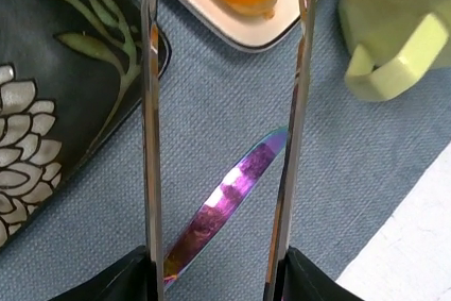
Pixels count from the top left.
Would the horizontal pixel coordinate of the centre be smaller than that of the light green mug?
yes
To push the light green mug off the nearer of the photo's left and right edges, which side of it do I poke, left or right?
left
